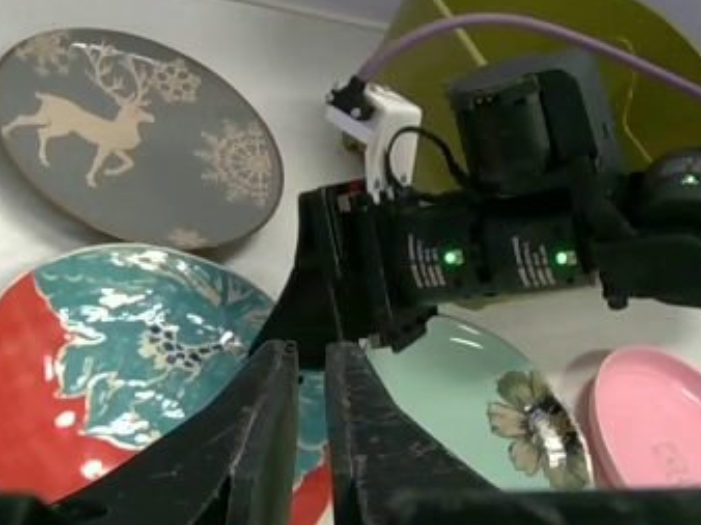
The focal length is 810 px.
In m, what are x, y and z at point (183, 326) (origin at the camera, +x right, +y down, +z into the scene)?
(-0.102, 0.039, 0.495)

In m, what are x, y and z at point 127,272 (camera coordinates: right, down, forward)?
(-0.135, 0.006, 0.489)

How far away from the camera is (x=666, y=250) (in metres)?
0.361

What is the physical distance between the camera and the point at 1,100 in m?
0.524

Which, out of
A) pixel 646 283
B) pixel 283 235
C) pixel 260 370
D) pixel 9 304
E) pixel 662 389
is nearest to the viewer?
pixel 260 370

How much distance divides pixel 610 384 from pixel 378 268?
0.317 meters

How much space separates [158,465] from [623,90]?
2.845 feet

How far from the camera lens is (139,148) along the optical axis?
0.575 m

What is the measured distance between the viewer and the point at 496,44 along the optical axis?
0.780m

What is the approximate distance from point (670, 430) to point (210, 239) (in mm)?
415

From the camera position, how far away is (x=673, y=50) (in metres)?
0.827

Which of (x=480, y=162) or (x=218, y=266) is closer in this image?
(x=480, y=162)

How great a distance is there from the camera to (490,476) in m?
0.551

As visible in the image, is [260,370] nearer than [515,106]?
Yes

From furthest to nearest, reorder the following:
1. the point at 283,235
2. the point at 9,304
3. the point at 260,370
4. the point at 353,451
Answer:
1. the point at 283,235
2. the point at 9,304
3. the point at 260,370
4. the point at 353,451

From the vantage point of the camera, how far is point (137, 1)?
697mm

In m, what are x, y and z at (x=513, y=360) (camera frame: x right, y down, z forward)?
(0.124, 0.074, 0.620)

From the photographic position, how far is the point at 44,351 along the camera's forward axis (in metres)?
0.436

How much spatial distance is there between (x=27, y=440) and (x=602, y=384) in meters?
0.443

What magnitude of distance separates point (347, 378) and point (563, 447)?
1.657 feet

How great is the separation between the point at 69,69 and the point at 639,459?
0.523 metres

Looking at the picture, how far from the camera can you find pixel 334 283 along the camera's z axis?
0.435 meters

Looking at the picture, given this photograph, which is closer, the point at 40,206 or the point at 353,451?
the point at 353,451
